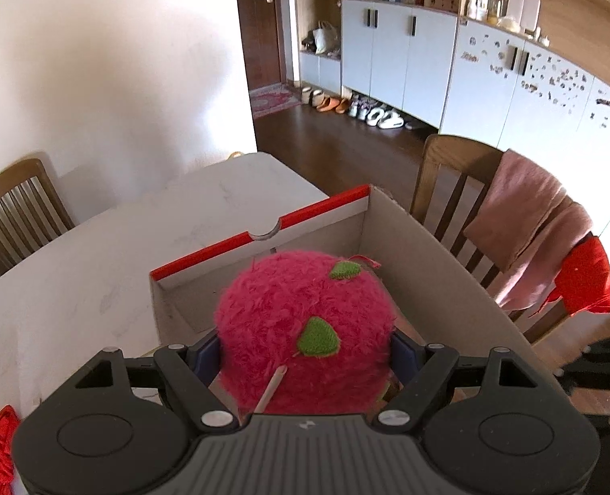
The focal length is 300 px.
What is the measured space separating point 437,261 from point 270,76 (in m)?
2.976

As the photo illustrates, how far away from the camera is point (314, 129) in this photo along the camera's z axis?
82.21 inches

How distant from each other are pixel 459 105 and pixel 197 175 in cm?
166.2

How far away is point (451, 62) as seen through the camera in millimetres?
1343

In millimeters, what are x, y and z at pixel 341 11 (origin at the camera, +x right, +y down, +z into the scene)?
(269, -1788, 1724)

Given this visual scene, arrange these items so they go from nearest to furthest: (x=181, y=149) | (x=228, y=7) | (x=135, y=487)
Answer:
(x=135, y=487)
(x=228, y=7)
(x=181, y=149)

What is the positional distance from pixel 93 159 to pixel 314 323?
44.63 inches

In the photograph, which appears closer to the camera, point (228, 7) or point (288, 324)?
point (288, 324)

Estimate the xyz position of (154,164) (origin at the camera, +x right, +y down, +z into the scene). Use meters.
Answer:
(-0.589, -0.330, 1.041)

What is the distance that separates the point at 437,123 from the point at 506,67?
0.652 m

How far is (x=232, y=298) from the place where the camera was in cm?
12.2

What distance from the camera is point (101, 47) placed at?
635 millimetres

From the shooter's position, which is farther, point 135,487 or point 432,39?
point 432,39

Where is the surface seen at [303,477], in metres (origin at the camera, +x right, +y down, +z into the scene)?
(0.000, 0.040, 0.041)

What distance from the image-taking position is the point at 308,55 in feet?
7.564

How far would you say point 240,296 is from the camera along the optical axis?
0.120 m

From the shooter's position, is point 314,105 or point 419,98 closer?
point 419,98

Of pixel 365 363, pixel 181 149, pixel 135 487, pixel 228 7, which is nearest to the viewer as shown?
pixel 135 487

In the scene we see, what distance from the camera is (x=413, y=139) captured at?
6.548 ft

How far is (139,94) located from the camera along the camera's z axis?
83.4 centimetres

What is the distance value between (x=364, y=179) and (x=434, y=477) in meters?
1.712

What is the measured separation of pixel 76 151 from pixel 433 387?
117.8cm

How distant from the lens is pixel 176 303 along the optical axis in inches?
9.01
